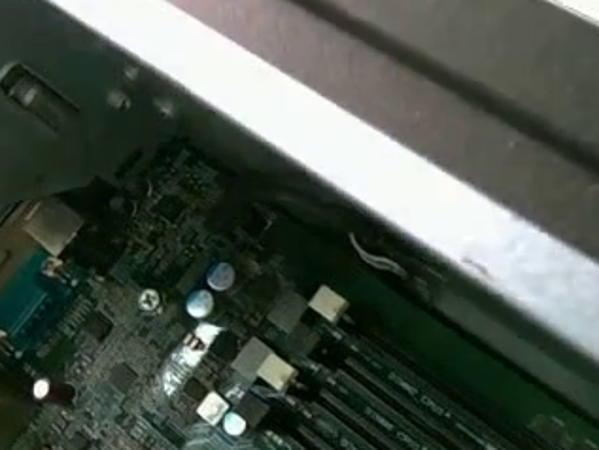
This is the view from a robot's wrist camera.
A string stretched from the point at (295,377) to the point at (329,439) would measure 16 mm.
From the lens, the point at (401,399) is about 172 mm away.
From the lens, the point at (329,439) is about 171 mm away.
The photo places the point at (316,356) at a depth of 176 mm.
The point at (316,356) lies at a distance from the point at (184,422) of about 34 mm.
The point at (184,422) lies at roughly 177 mm from the camera.
